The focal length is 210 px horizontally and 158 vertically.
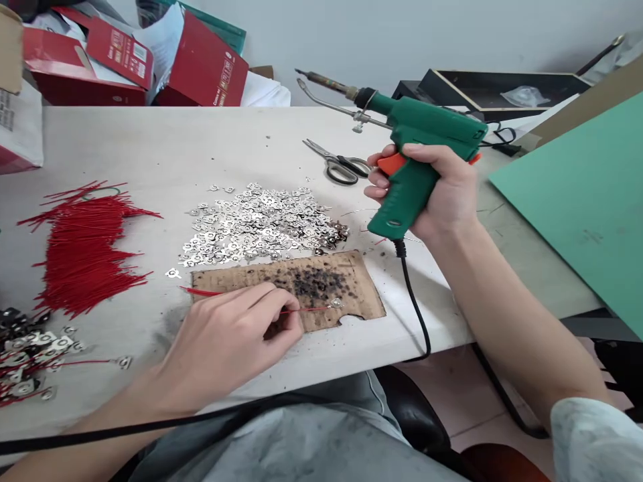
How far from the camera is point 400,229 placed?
0.760 feet

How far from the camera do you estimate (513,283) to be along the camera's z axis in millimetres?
223

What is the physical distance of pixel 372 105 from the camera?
204 mm

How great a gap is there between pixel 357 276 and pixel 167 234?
0.807 ft

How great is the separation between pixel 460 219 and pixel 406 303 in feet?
0.473

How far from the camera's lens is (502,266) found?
0.223 metres

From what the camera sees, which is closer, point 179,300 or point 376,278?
point 179,300

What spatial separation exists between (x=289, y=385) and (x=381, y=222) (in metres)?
0.237

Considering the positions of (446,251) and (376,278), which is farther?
(376,278)

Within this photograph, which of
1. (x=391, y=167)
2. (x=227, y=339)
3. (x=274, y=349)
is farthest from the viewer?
(x=391, y=167)

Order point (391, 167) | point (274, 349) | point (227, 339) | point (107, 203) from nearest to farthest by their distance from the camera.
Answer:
point (227, 339), point (274, 349), point (391, 167), point (107, 203)

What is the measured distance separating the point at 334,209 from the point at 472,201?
0.165m

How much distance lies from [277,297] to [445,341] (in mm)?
217

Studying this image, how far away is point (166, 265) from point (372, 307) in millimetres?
248

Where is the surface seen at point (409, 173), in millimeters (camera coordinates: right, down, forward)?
(83, -85, 213)

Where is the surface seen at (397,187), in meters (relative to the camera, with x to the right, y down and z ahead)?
(0.075, -0.070, 0.221)

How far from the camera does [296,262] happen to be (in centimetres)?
26.3

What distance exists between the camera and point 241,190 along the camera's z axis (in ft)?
0.997

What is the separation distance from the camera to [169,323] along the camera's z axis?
0.205 metres

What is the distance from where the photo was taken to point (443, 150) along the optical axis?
0.189 m

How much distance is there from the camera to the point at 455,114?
0.197m

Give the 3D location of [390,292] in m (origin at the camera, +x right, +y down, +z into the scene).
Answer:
(0.085, 0.085, 0.274)
